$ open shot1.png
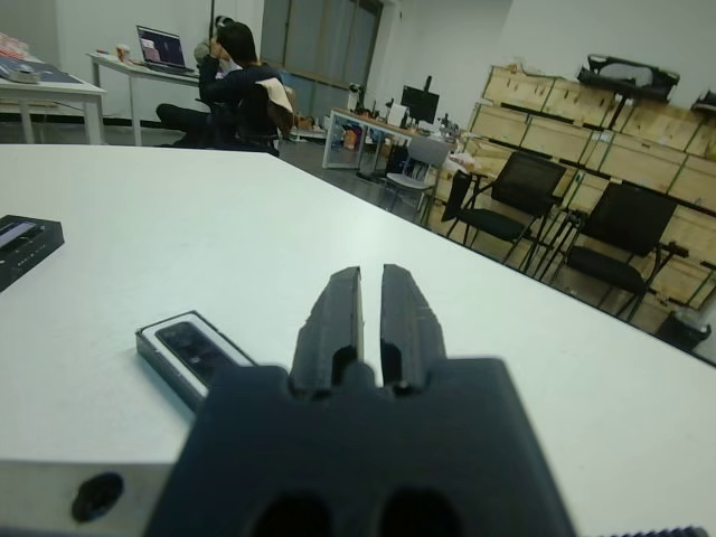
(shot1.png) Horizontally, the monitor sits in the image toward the left.
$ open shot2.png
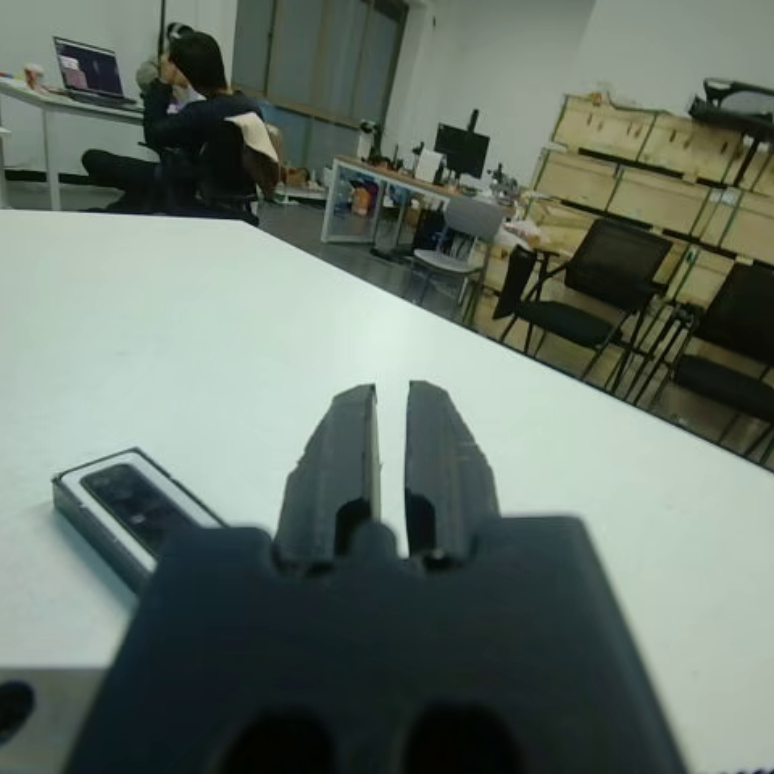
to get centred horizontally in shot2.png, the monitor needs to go right.
